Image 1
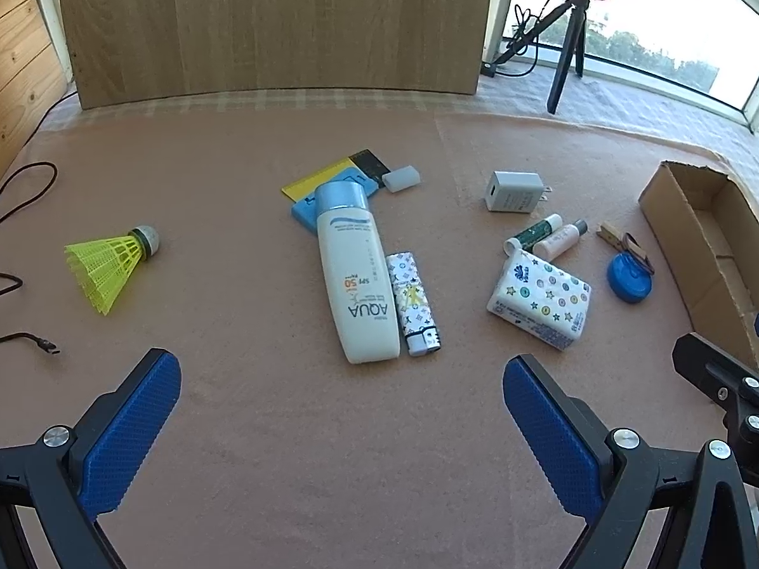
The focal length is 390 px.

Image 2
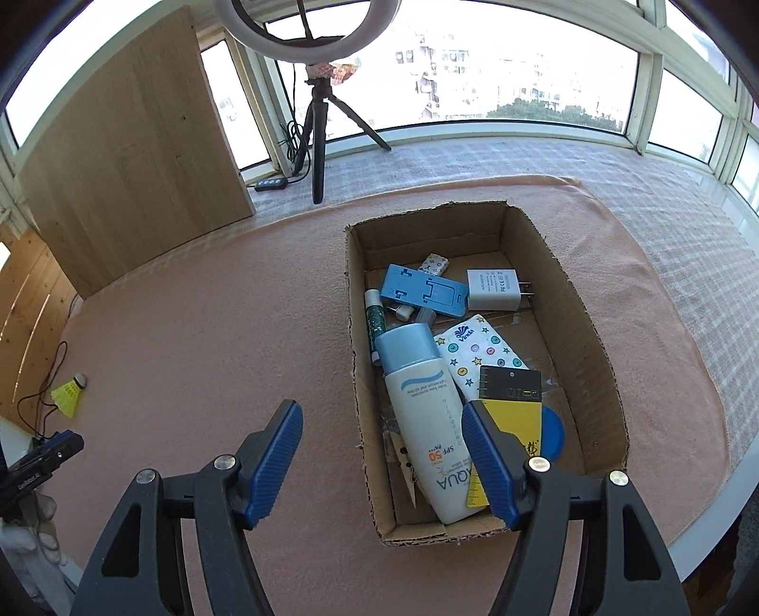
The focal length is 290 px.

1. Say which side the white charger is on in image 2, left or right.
Right
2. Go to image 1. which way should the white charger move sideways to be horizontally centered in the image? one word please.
Left
